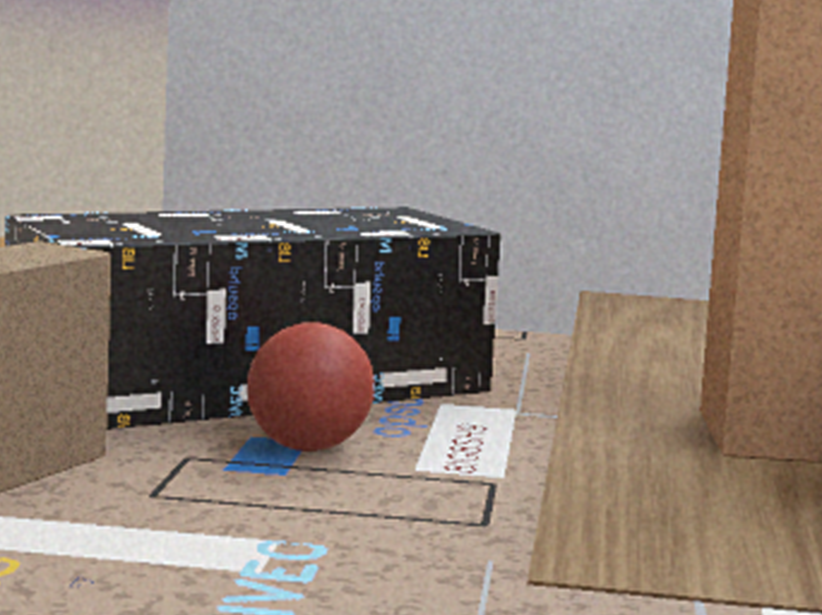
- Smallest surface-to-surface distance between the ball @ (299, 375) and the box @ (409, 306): 22 mm
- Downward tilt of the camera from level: 11 deg
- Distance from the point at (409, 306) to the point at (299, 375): 94 mm
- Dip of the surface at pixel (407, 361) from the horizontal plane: 90 deg
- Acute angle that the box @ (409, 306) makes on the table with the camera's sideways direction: 29 deg
